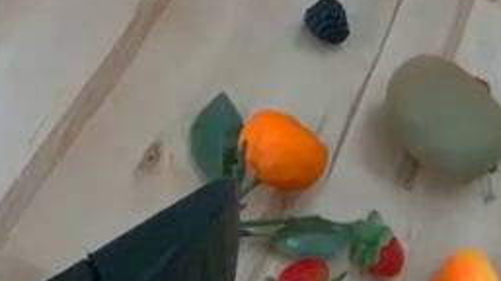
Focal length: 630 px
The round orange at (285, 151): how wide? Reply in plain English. I'd put it at 0.041 m.
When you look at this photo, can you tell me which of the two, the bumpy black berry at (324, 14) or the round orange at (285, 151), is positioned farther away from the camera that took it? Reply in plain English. the bumpy black berry
